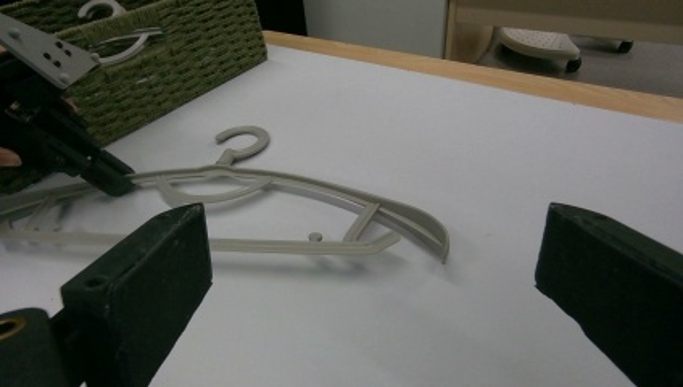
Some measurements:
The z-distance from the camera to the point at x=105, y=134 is 40.2 cm.
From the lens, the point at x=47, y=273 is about 27.7 cm away.
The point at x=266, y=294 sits 24.2 cm from the camera.
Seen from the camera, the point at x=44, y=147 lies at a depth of 28.1 cm.
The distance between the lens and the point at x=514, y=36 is 170.0 cm.
